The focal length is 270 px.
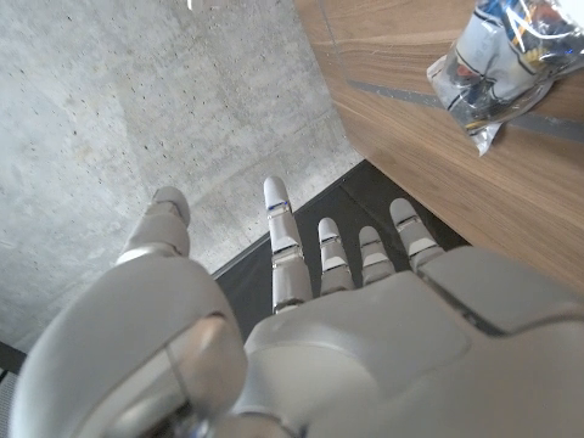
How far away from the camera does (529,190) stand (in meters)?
0.30

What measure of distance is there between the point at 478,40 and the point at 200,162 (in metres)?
0.84

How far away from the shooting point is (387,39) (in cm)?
41.5

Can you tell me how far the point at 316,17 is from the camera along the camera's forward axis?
25.43 inches

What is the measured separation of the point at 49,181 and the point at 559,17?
1151 mm

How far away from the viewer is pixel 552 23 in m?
0.17

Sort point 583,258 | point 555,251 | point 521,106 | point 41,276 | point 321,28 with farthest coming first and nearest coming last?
1. point 41,276
2. point 321,28
3. point 555,251
4. point 583,258
5. point 521,106

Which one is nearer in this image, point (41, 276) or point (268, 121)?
point (268, 121)

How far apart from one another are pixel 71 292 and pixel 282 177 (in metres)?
0.92

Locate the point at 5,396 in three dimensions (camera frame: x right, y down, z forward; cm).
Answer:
(-107.6, 61.2, 101.1)

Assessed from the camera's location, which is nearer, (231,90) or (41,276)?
(231,90)

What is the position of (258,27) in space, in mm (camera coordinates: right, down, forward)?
(-94, -496, 776)

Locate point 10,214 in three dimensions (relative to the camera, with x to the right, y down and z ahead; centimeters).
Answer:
(-90.8, -1.2, 87.9)

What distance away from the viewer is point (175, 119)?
84.1cm

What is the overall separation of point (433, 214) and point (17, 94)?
1.11 m

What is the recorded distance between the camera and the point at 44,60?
721 mm

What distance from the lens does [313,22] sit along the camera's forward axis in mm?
686

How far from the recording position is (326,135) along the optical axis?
3.125ft

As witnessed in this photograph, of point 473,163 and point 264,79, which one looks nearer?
point 473,163

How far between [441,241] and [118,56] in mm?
917

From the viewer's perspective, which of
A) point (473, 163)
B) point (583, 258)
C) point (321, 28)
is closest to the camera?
point (583, 258)

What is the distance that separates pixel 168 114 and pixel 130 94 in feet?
0.35

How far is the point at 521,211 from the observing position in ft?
1.07
